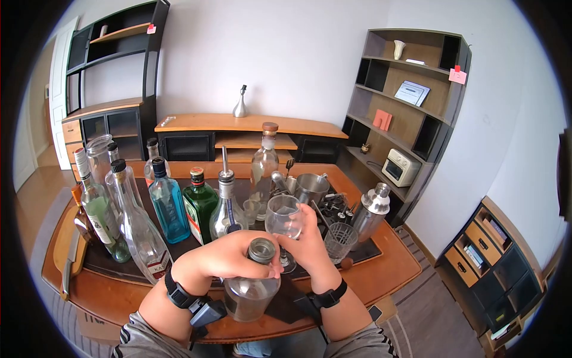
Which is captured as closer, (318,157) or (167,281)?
(167,281)

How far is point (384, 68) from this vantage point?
1646 millimetres

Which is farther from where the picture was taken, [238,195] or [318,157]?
[318,157]

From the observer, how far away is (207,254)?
0.21m

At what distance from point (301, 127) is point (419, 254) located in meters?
1.81

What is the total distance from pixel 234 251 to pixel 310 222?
0.578ft

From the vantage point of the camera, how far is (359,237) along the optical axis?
0.48 metres

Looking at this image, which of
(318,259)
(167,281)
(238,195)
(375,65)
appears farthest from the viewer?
(375,65)

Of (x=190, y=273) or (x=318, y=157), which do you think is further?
(x=318, y=157)

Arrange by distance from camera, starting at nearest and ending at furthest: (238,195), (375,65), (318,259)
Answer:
(318,259) → (238,195) → (375,65)

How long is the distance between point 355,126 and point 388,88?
2.048ft

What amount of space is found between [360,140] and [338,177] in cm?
139.7

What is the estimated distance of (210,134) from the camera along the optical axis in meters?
1.36

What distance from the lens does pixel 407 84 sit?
1476 mm

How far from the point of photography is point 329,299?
0.941ft

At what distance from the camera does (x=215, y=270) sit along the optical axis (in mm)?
198

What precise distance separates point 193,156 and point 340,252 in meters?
1.39

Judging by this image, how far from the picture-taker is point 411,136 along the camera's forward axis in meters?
1.71

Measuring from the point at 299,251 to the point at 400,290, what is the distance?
4.661 feet

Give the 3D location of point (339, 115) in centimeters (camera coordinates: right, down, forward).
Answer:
(53.1, -67.8, 200.0)

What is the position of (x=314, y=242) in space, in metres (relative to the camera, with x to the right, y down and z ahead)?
(0.041, 0.126, 0.323)

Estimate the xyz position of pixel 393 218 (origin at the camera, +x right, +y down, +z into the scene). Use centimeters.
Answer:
(100.8, 44.1, 159.9)

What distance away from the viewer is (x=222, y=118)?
1572 mm
